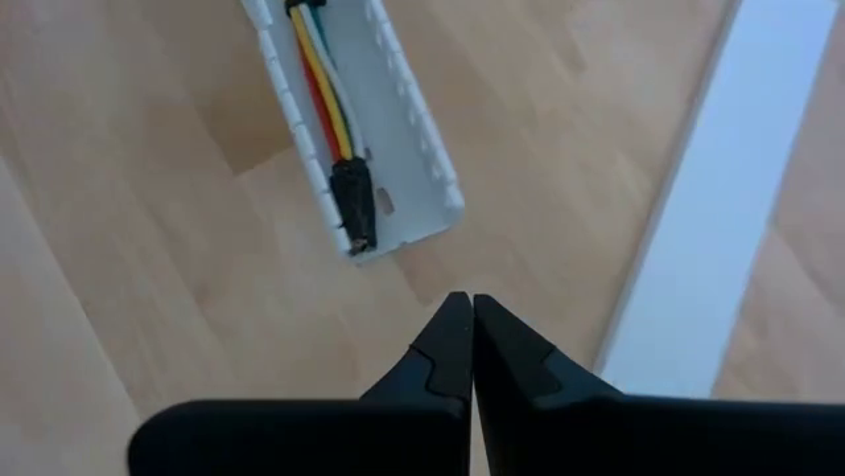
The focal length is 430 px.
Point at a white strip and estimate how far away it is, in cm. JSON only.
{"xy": [684, 288], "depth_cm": 19.3}
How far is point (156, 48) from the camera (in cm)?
21.9
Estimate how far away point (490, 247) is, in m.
0.200
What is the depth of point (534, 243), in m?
0.201
